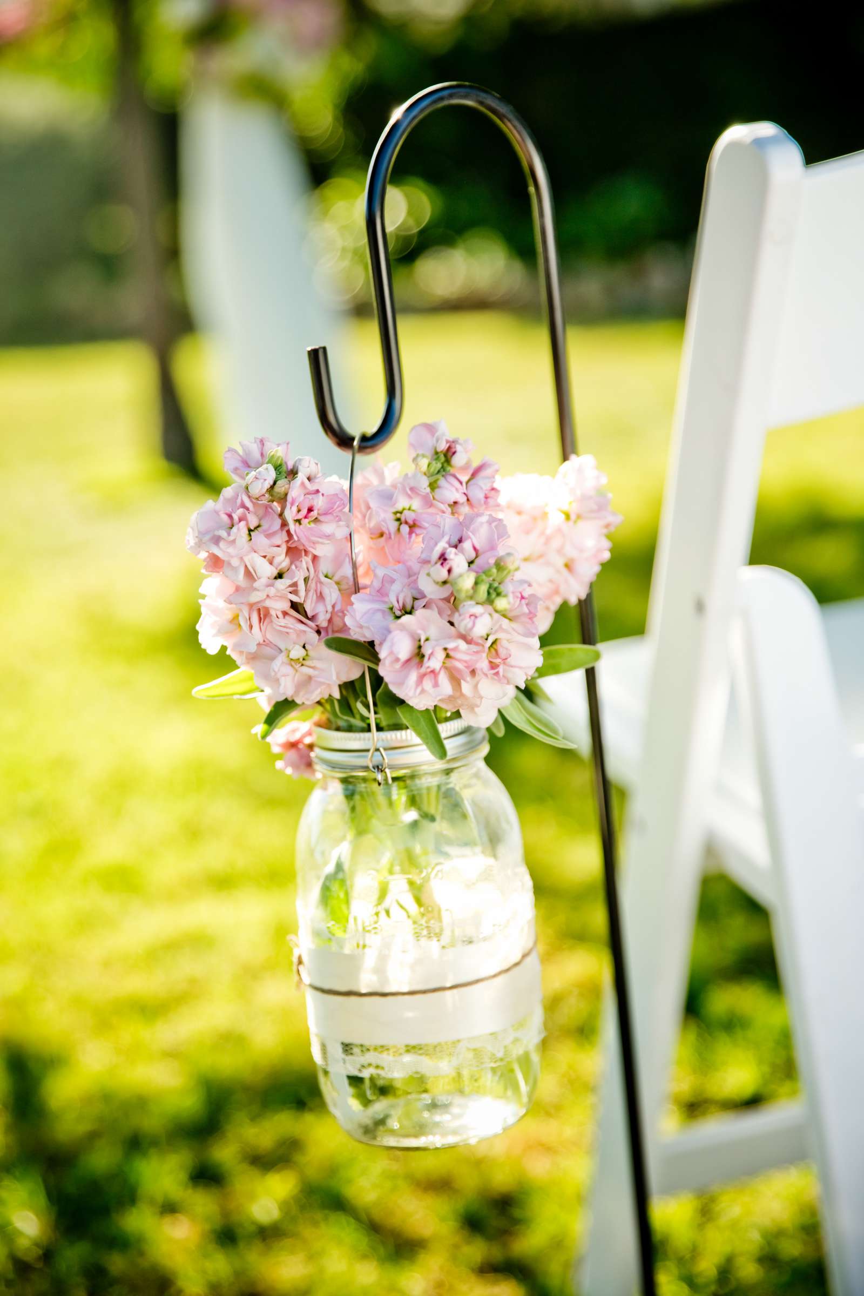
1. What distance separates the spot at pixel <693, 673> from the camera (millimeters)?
951 millimeters
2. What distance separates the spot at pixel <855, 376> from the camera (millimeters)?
874 millimeters
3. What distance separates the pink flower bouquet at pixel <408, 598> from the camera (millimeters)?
762 millimeters
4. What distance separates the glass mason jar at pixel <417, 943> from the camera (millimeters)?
806 millimeters
